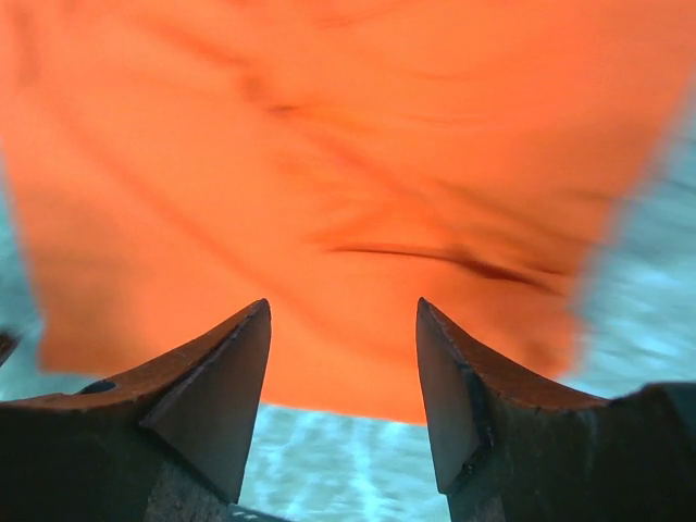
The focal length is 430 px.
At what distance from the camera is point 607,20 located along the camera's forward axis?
0.195 m

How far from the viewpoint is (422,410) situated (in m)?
0.281

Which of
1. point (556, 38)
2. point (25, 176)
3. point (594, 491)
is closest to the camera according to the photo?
point (594, 491)

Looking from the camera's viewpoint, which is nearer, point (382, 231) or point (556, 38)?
point (556, 38)

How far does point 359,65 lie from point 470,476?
206mm

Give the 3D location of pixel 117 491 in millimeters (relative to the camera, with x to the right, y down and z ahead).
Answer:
(-35, 34, 61)

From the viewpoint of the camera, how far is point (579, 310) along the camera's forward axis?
0.238 metres

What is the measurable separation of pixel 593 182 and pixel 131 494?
0.230 meters

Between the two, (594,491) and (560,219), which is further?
(560,219)

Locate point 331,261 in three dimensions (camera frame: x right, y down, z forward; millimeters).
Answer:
(-16, 2, 265)

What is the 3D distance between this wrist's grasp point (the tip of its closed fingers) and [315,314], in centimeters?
13.3

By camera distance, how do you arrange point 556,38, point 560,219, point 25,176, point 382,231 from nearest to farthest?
point 556,38, point 560,219, point 382,231, point 25,176

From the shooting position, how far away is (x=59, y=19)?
0.845ft

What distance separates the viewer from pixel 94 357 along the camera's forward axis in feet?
1.113

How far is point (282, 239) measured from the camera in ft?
0.879

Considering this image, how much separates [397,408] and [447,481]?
0.195 metres

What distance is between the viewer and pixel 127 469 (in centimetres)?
6.1

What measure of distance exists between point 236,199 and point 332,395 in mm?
146

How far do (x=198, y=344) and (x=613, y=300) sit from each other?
0.221 m

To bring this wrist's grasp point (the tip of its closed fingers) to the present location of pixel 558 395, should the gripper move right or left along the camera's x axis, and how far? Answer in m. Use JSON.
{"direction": "right", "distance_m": 0.039}

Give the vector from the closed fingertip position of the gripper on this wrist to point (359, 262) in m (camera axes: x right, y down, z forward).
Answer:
(0.007, -0.016, 0.111)

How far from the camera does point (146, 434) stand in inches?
2.53

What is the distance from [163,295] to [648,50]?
0.317 meters

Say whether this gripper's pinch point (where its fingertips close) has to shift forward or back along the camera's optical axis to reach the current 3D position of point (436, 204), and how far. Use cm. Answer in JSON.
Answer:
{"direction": "forward", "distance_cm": 9.0}

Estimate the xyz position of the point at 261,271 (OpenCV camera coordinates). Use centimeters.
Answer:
(-6.2, 0.8, 27.8)

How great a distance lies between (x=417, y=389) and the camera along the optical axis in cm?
27.8

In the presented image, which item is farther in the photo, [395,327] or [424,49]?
[395,327]
